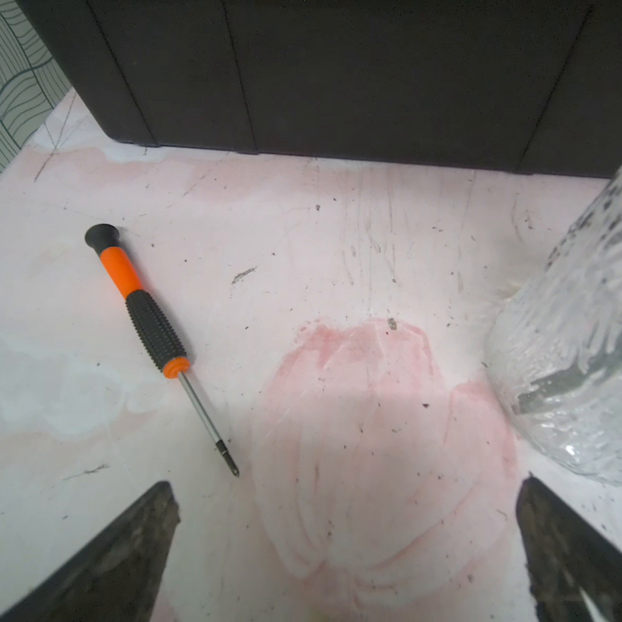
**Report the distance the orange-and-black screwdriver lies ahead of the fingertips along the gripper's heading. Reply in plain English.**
Only counting the approach direction, the orange-and-black screwdriver is forward of the fingertip plane by 6.8 centimeters.

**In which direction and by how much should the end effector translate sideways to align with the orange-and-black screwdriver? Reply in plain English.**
To line the gripper up with the orange-and-black screwdriver, it needs to move 8.2 centimeters left.

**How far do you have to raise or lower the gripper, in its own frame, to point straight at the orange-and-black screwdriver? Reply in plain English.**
According to the wrist camera, the orange-and-black screwdriver sits relative to the claw's center line at 0.3 centimeters up.

